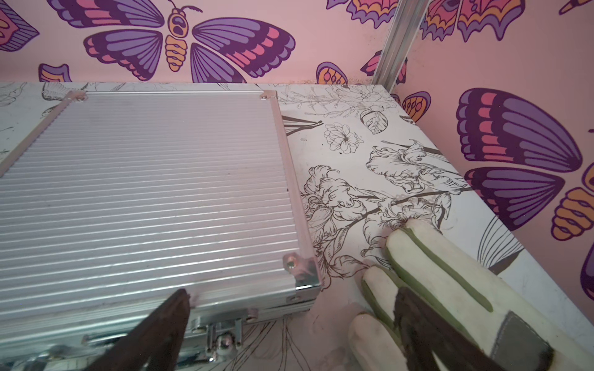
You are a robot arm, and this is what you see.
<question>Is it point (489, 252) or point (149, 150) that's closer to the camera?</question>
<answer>point (149, 150)</answer>
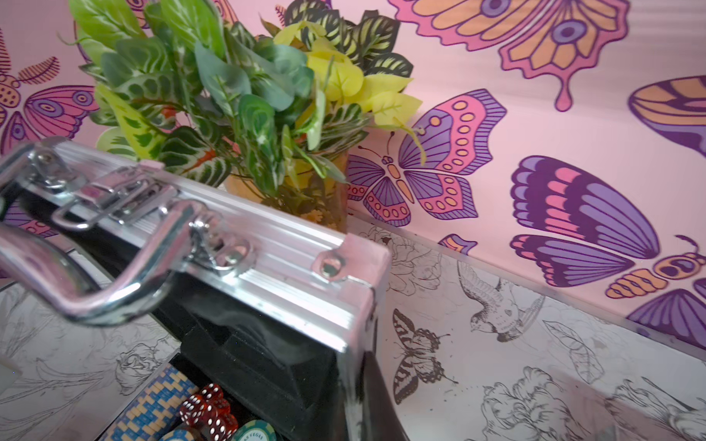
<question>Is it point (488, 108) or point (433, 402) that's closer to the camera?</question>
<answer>point (433, 402)</answer>
